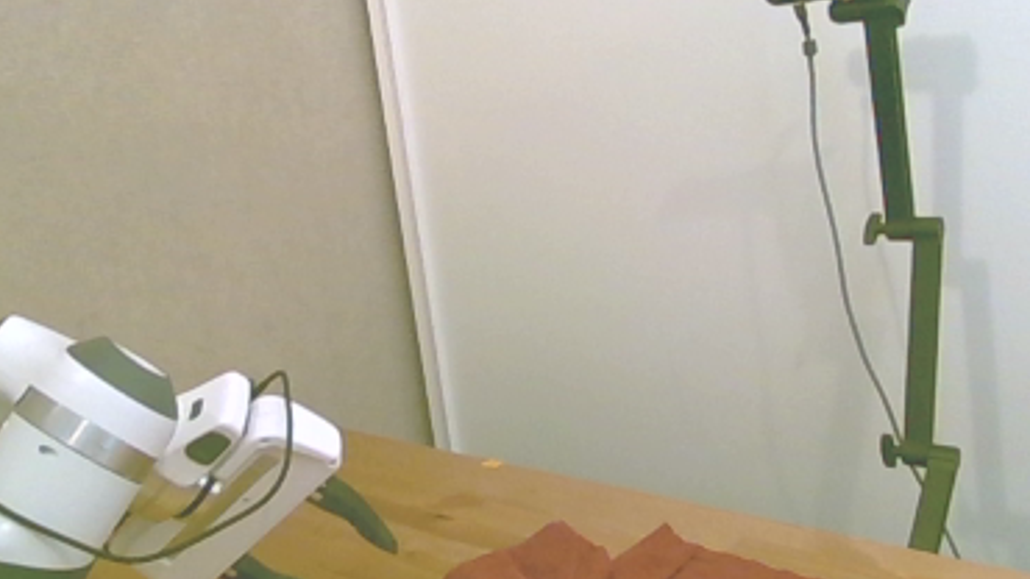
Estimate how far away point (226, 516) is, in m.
0.85
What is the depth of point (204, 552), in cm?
86.7
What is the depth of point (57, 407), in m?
0.68
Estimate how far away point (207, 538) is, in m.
0.86
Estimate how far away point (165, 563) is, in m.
0.87
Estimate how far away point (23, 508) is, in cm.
66.8
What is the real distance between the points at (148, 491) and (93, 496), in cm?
11.1
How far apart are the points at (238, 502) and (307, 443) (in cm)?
8.1
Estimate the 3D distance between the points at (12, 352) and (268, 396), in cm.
18.4
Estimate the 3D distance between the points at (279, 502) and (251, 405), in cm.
8.1
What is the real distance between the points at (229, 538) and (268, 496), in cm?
5.4
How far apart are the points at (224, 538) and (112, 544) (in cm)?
9.3
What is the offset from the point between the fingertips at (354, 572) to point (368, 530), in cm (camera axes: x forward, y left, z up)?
-3.9, -1.6, 4.3
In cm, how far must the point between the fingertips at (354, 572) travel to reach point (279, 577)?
6.2
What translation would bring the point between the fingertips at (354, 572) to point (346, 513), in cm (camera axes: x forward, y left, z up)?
-5.1, 0.1, 5.8
